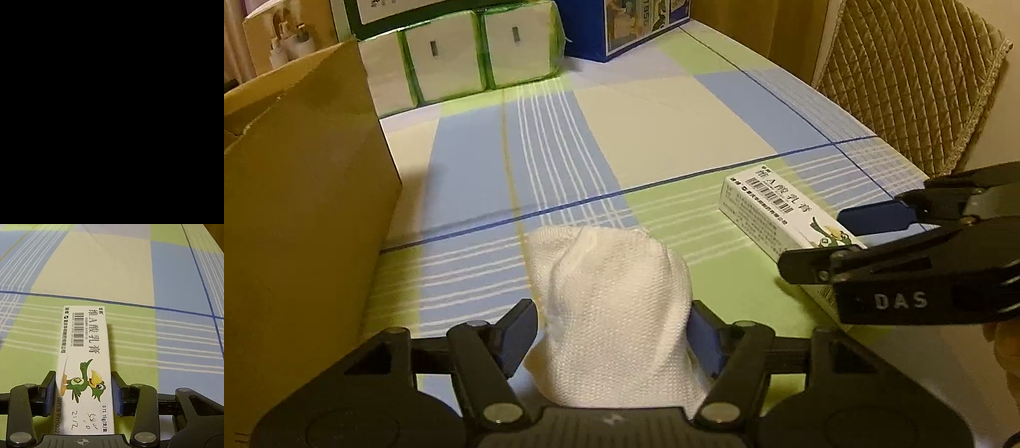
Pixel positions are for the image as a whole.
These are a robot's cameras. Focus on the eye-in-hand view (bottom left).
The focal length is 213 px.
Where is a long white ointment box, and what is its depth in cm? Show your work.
Location: (83, 345)
Opposite edges: (56, 370), (110, 370)
Size in the image = 110 - 56 = 54 px
Actual size ~ 3.5 cm
Distance from the camera = focal length * actual size / size in the image = 213 * 3.5 / 54 = 13.8 cm
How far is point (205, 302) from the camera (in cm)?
23.6
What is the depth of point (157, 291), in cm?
24.9
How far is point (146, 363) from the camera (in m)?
0.18
